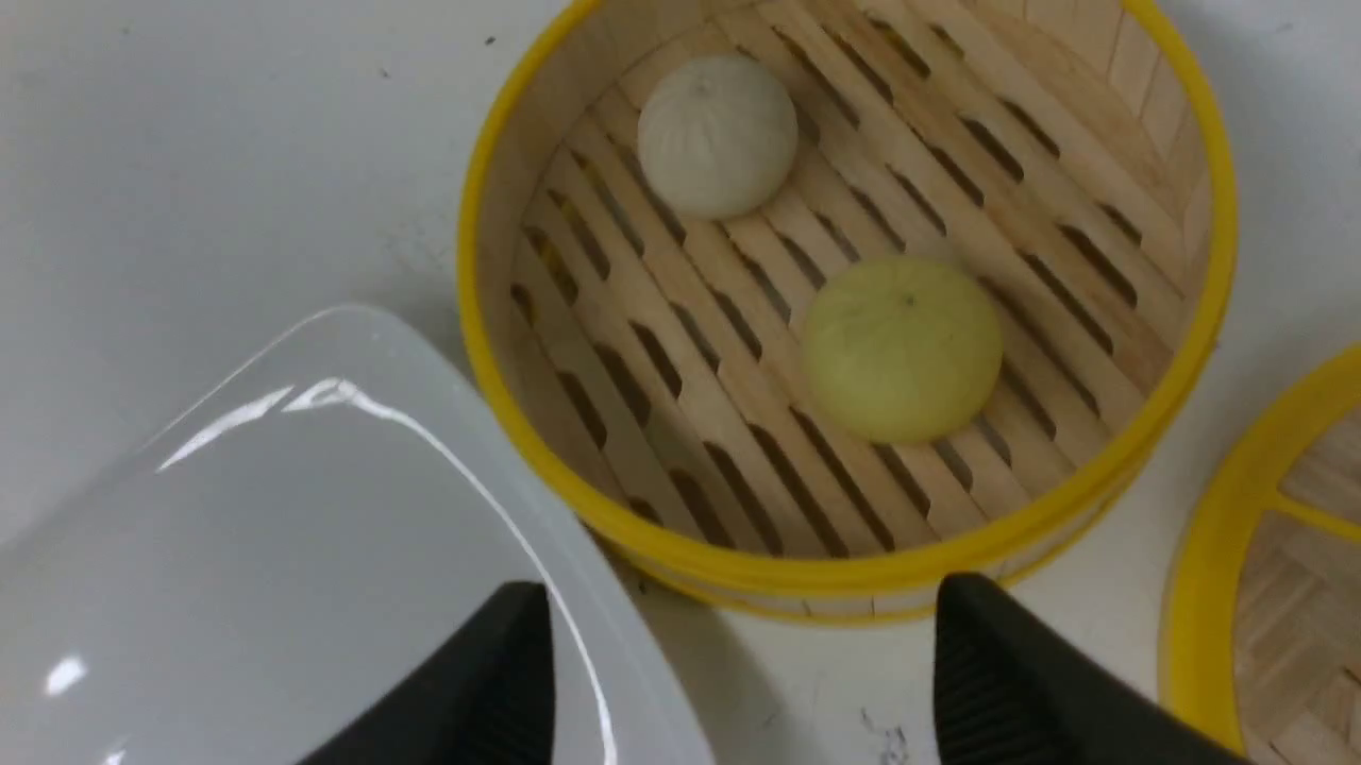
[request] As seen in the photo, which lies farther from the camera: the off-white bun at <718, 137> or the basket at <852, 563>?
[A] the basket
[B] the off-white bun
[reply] [B] the off-white bun
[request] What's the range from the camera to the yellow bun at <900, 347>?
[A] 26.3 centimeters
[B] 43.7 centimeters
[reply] [A] 26.3 centimeters
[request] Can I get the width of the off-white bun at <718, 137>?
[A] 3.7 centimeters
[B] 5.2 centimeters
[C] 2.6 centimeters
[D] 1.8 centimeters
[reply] [B] 5.2 centimeters
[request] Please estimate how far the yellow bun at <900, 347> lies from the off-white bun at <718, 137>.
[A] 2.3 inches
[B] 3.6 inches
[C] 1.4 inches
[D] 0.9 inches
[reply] [B] 3.6 inches
